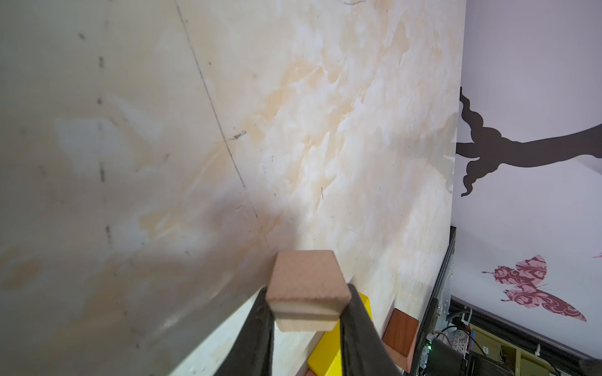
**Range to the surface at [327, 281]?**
Its depth is about 82 millimetres.

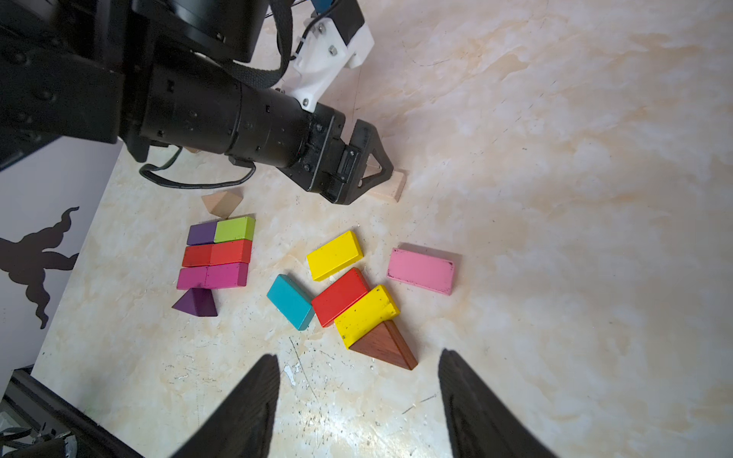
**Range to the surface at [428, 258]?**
Its depth is about 248 millimetres.

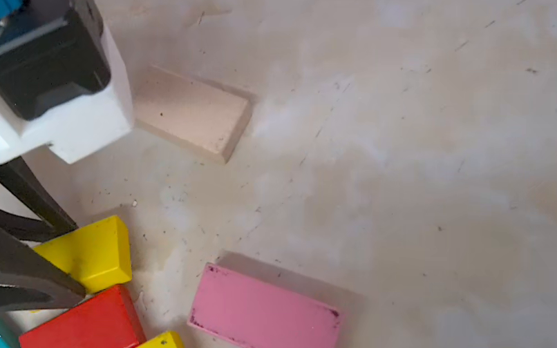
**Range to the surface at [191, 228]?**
Its depth is about 240 millimetres.

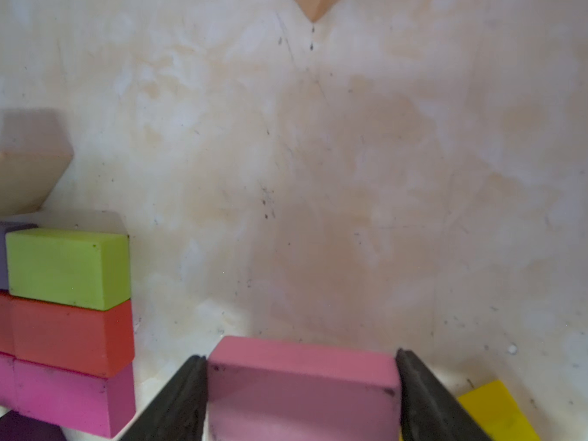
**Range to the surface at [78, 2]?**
Its depth is about 134 millimetres.

